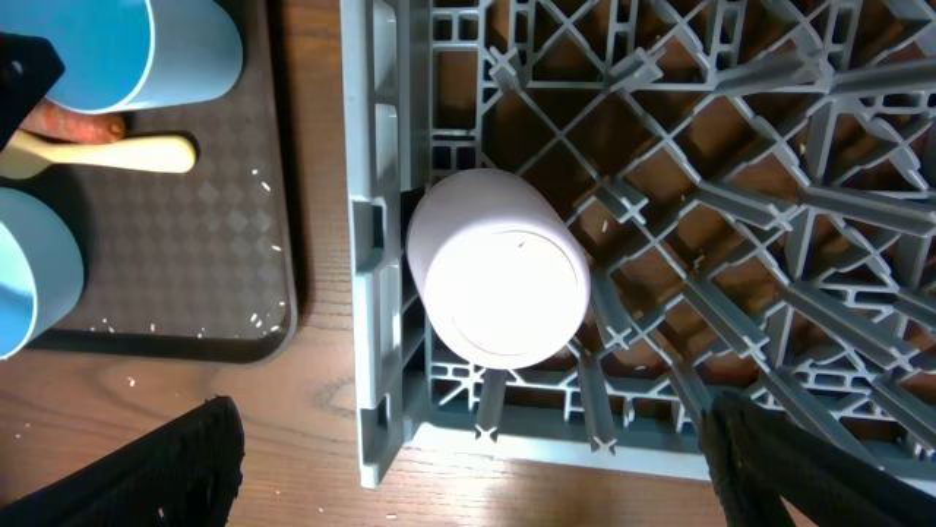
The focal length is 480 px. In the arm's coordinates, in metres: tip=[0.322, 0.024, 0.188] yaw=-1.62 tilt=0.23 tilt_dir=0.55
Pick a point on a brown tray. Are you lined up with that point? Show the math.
Brown tray: pixel (183, 234)
Going straight down, the gripper lands at: (490, 318)
Offset right in the image ≈ -0.216 m
Offset up in the image ≈ -0.002 m
Image right, in the arm's axes = (cos(yaw), sin(yaw)) = (cos(-1.62), sin(-1.62)) = (-0.049, -0.999)
Image up, in the arm's axes = (-sin(yaw), cos(yaw)) = (0.999, -0.049)
Move = offset right · image right + offset up · image up = -0.216 · (-0.049, -0.999) + (-0.002) · (0.999, -0.049) = (0.009, 0.216) m
New position = tip + move = (0.322, 0.024) + (0.009, 0.216) = (0.331, 0.240) m
Length of the move = √(0.009² + 0.216²) = 0.216 m
Lined up (within 0.02 m)? 0.216 ≥ 0.02, so no
